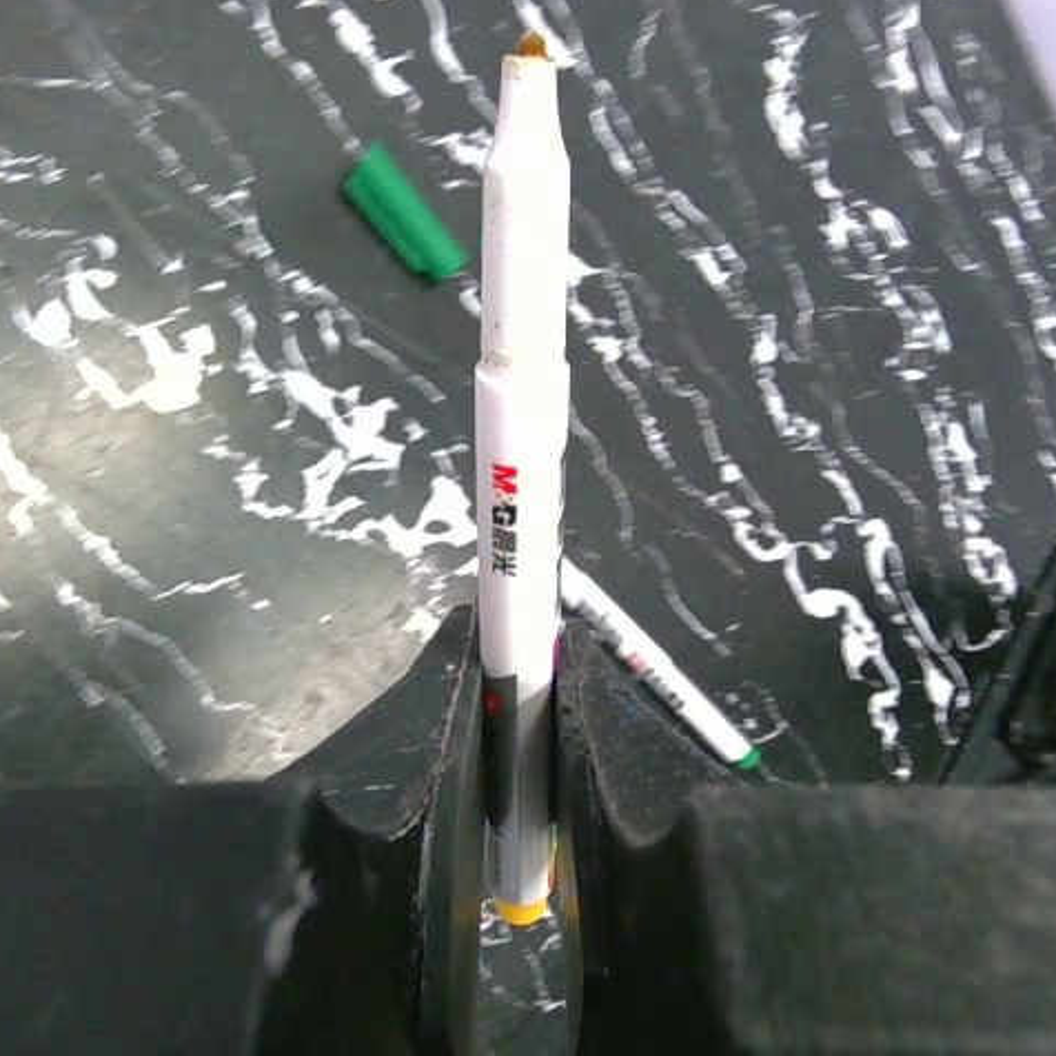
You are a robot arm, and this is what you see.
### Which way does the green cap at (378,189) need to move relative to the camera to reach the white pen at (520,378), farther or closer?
closer

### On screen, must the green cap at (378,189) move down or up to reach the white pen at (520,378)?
down

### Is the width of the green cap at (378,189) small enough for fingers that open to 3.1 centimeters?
Yes

